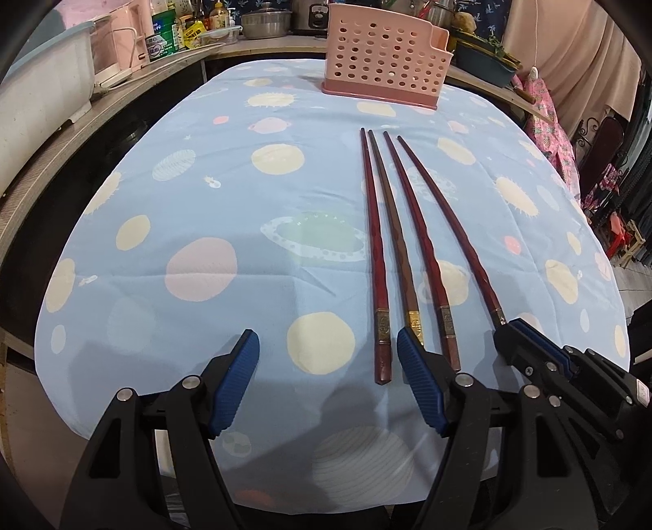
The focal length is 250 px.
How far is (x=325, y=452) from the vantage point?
93mm

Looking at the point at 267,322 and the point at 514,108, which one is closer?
the point at 267,322

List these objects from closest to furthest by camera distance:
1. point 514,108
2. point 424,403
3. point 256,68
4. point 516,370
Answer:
point 424,403 → point 516,370 → point 256,68 → point 514,108

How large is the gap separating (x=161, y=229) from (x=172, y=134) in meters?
0.158

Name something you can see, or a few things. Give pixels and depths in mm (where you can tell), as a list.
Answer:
- pink perforated utensil holder (383,56): 248 mm
- white appliance (41,82)
- blue patterned tablecloth (195,195): 171 mm

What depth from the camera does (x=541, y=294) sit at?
0.490 ft

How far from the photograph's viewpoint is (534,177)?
0.832 ft

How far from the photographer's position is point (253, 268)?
143mm

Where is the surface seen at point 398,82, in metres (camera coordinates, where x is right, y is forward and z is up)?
(0.103, 0.282, 0.262)

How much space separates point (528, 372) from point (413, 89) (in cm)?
37.4

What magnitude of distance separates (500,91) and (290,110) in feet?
2.363

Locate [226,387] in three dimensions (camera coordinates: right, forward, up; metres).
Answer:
(-0.035, 0.075, -0.043)

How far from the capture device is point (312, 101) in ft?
0.899

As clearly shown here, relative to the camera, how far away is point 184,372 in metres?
0.106

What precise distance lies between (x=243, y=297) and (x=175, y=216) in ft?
0.294

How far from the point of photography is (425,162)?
219 mm

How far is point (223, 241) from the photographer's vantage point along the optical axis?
0.494ft

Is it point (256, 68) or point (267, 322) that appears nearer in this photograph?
point (267, 322)
